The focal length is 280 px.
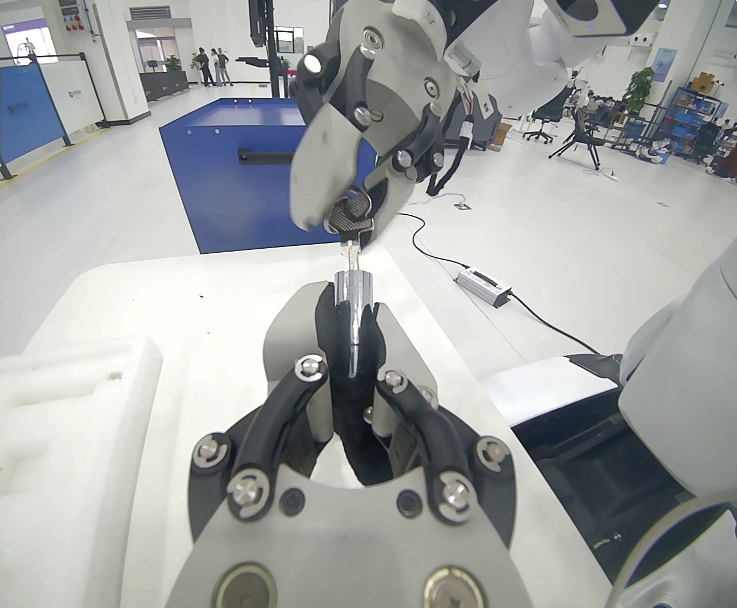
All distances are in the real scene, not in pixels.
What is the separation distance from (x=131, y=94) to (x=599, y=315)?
7157 mm

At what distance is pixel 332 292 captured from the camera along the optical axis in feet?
0.409

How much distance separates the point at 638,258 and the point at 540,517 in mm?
2704

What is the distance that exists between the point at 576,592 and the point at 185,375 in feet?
1.441

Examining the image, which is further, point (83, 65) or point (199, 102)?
point (199, 102)

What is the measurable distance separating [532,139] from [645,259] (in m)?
4.583

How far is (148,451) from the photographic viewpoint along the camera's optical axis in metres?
0.266

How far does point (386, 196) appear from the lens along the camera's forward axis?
13.4 centimetres

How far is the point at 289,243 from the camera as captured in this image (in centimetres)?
64.0

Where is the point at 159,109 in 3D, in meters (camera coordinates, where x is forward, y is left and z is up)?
(5.166, 3.836, 3.987)

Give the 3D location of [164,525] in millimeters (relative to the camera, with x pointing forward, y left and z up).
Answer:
(220, 160, -185)

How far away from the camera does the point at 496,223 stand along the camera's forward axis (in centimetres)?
222.3

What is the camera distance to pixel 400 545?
5.2 centimetres

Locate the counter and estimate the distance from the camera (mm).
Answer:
(171,300), 442 mm

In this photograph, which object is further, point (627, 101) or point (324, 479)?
point (627, 101)

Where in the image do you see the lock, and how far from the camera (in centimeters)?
[354, 290], 12.2 centimeters

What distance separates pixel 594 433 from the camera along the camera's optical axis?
575 millimetres

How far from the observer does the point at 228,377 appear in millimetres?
339

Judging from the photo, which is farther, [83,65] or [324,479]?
[83,65]
